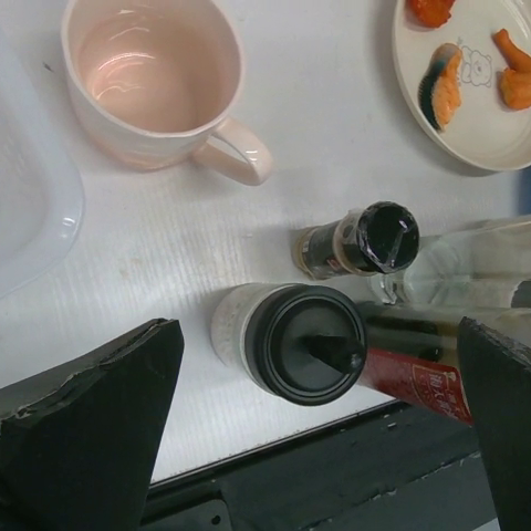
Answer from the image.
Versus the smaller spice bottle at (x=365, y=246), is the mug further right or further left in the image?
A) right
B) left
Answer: B
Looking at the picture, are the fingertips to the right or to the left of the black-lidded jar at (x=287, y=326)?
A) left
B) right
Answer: B
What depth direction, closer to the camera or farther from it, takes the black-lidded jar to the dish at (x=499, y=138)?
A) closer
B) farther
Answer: B
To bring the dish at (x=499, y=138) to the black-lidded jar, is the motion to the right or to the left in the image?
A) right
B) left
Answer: B
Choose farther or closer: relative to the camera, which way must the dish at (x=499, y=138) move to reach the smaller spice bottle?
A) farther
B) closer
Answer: B
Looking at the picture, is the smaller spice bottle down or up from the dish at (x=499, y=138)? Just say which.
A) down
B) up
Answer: A
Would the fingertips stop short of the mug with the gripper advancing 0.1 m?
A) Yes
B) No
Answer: A
